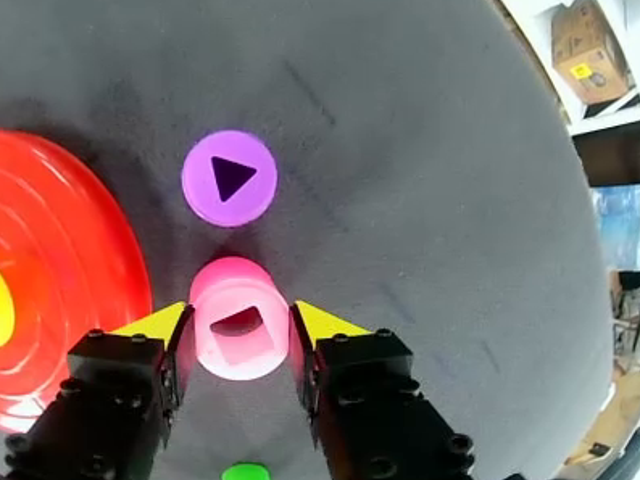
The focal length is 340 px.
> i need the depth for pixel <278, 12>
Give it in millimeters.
152 millimeters
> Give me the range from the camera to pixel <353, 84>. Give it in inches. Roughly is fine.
7 inches
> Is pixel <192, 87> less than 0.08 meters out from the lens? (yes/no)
no
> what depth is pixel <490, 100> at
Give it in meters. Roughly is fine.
0.20 meters
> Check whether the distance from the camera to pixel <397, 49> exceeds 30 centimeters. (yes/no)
no
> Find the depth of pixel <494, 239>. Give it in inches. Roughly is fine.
8 inches
